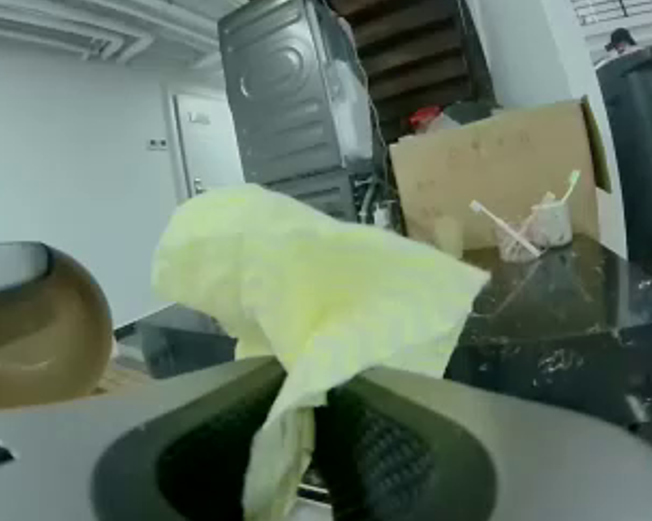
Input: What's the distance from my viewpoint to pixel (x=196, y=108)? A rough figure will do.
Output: 2.8 meters
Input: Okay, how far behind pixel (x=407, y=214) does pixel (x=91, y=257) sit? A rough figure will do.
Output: 1.1 meters
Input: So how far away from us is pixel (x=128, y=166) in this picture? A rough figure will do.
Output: 2.3 meters
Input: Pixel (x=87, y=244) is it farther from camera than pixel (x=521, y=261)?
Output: yes
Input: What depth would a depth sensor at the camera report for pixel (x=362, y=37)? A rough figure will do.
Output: 1.9 meters
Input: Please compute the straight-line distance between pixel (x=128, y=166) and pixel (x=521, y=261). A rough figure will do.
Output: 2.7 meters
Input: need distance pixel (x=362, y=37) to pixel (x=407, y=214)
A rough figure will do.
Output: 1.8 meters
